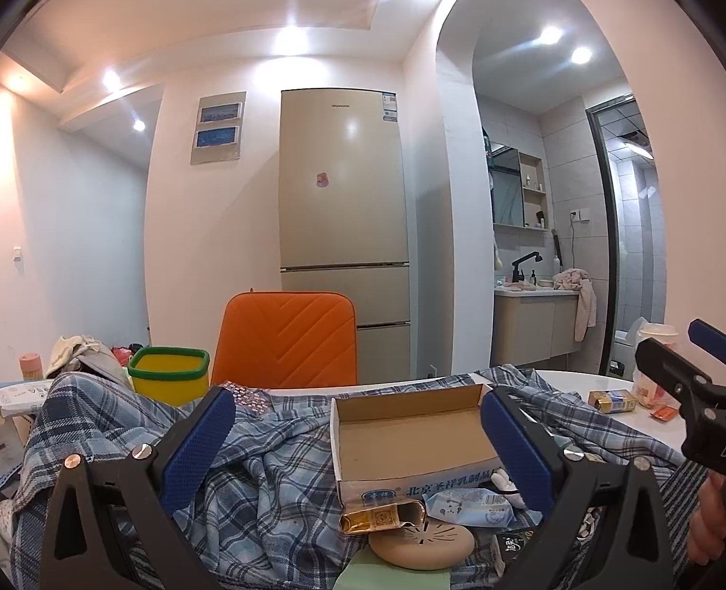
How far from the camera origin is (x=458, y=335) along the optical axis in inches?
53.72

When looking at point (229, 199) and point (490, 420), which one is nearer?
point (490, 420)

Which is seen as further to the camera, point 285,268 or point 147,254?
point 147,254

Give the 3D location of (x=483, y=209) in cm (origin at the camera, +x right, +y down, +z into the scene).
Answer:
(60.6, -43.4, 133.8)

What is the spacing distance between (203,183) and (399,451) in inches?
68.21

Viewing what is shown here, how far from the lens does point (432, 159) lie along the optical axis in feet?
4.753

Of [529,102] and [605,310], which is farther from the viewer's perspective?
[529,102]

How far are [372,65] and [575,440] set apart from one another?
223.1 centimetres

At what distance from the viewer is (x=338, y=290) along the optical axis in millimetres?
1159

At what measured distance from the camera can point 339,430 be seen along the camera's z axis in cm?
37.9

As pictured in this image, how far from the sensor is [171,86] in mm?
1311

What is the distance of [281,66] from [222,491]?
7.123ft

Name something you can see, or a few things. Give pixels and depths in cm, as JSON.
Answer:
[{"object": "empty cardboard box", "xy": [408, 439], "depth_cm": 35.1}, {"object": "orange chair", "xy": [285, 339], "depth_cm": 62.6}, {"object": "blue plaid shirt", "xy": [271, 468], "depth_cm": 27.1}, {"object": "round beige cushion", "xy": [421, 546], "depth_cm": 15.8}]

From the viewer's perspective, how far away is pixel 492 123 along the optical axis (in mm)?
1790

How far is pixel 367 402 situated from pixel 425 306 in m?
1.327

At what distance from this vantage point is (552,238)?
193.6 centimetres

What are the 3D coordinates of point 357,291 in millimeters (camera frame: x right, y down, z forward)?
(-24, -14, 1173)

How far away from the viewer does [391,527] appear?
147 mm
